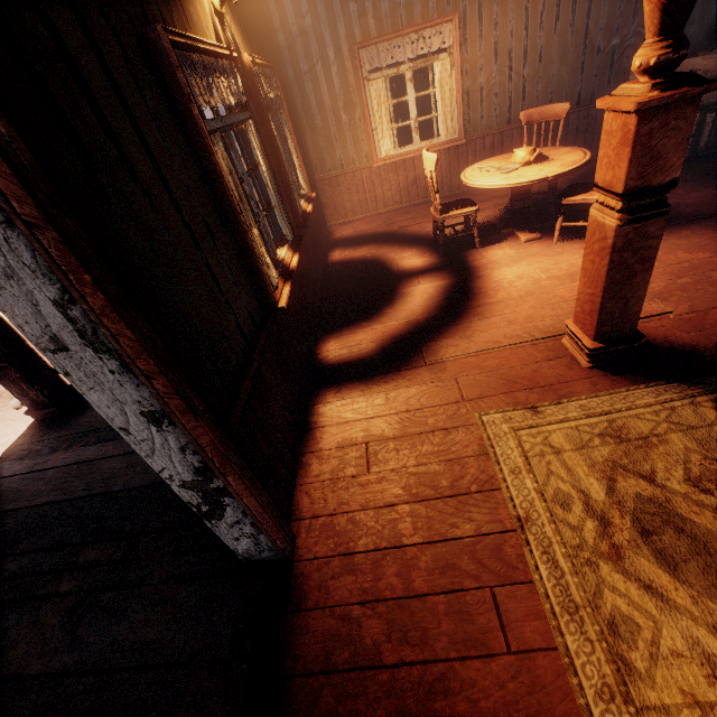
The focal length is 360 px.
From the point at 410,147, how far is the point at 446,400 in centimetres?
523

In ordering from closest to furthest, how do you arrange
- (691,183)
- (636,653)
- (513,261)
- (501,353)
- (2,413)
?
(636,653) < (501,353) < (513,261) < (691,183) < (2,413)

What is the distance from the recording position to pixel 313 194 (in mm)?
5453

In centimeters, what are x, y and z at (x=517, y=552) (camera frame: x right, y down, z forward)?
(80, 98, 181)

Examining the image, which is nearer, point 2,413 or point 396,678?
point 396,678

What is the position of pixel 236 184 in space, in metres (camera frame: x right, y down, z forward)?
(-0.83, -1.19, 2.46)

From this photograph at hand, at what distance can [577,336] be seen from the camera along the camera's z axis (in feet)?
8.72

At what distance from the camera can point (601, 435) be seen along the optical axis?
2.18 meters

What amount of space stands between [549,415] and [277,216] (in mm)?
2890

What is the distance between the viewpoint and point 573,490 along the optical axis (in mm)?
1962

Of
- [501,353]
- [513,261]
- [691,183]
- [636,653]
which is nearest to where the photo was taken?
[636,653]

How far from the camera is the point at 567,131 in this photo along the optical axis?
6090 mm

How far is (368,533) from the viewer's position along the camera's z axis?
81.3 inches

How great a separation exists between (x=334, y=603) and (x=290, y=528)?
46 cm

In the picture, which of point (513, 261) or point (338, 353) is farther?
point (513, 261)

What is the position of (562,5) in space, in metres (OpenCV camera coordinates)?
(2.95, -5.10, 5.17)

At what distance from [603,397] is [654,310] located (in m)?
1.14

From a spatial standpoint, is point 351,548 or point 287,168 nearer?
point 351,548

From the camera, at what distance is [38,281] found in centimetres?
101

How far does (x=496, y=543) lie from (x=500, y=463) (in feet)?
1.59

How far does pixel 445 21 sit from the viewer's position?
17.0ft

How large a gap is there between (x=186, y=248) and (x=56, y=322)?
0.79m

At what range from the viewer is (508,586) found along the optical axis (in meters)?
1.71
